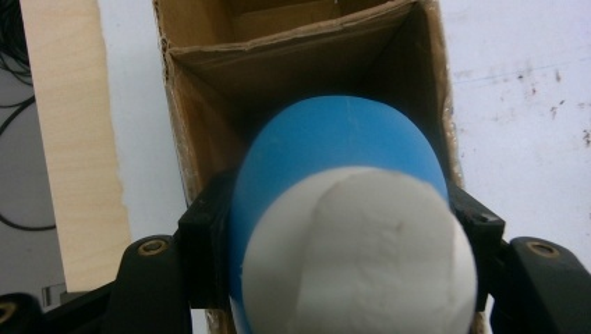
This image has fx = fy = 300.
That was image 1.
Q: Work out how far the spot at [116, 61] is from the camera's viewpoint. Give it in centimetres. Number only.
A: 27.9
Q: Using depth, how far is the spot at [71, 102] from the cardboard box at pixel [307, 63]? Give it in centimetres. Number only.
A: 26.7
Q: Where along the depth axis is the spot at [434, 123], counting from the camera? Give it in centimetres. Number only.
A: 11.3
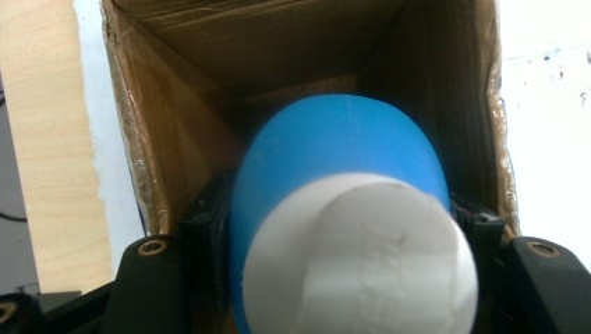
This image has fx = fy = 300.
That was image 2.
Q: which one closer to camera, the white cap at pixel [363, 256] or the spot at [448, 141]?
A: white cap at pixel [363, 256]
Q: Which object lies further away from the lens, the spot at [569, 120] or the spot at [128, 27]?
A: spot at [569, 120]
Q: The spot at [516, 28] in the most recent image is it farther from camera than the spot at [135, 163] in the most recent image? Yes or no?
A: yes
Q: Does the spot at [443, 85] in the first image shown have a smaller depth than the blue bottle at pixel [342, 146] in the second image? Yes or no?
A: no
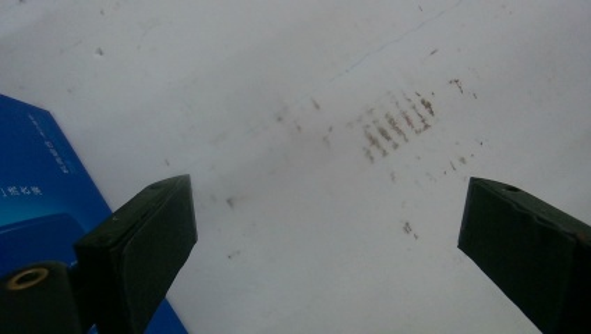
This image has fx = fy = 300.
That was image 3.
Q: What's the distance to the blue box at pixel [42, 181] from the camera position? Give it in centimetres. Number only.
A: 17.3
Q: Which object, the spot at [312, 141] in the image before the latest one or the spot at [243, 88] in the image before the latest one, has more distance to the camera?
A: spot at [243, 88] in the image before the latest one
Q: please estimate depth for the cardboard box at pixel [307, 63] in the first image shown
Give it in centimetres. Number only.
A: 14.7
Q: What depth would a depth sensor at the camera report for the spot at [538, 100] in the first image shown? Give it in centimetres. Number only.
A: 26.2
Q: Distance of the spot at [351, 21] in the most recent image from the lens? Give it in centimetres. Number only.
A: 25.0
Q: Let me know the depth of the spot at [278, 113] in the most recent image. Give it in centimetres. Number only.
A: 24.2
